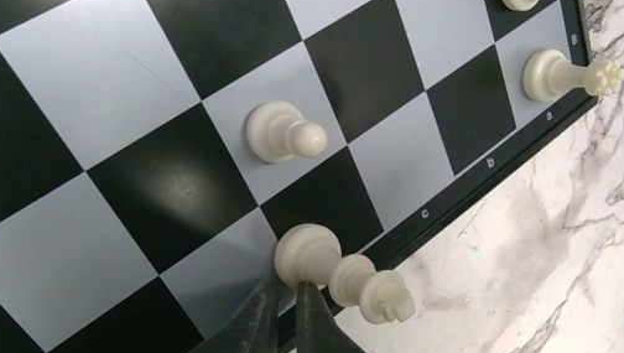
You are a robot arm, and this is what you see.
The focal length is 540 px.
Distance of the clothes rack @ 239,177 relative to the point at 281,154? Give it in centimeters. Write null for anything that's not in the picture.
null
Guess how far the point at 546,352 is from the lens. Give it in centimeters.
Depth: 25.5 centimeters.
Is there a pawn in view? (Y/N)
Y
